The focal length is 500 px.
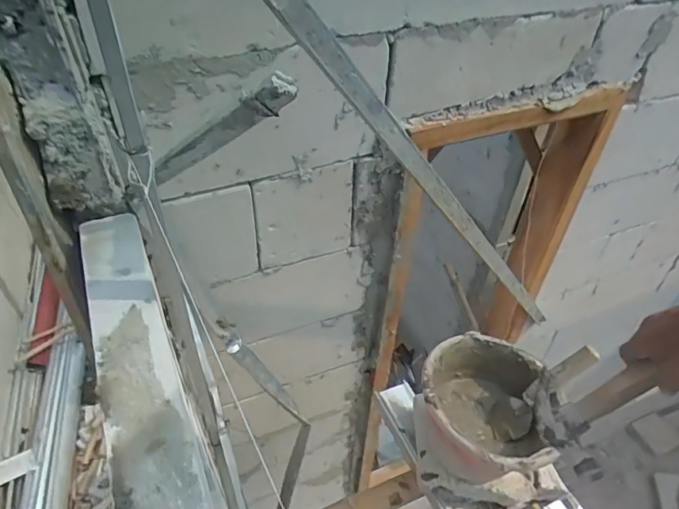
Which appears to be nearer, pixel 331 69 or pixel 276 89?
pixel 276 89

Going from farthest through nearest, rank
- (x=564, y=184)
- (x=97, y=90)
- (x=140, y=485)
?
(x=564, y=184) > (x=97, y=90) > (x=140, y=485)

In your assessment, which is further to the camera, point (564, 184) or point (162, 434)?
point (564, 184)

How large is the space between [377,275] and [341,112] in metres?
0.41

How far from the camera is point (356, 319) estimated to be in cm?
117.1

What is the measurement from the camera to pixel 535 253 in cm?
131.1

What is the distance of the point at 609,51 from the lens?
0.92 metres

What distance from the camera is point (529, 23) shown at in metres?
0.81

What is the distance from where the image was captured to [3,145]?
0.52m

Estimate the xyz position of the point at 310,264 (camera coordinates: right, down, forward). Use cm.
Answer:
(-5.6, 2.0, 97.7)

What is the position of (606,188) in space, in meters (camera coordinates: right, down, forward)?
(0.661, -0.166, 1.261)

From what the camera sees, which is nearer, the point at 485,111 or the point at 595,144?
the point at 485,111

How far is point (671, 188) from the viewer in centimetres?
136.9

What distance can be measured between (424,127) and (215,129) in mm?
435

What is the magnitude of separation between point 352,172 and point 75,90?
44.2 cm

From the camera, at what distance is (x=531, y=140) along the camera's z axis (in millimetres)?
1111

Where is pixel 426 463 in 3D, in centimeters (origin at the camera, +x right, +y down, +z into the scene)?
(16.1, 38.7, 94.3)

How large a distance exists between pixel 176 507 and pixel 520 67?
2.724 feet

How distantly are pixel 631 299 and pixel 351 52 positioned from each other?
1510mm

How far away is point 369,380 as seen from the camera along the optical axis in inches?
54.81

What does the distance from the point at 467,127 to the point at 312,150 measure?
0.29 metres

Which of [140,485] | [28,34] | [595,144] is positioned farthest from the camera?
[595,144]

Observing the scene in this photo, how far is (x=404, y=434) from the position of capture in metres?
1.07
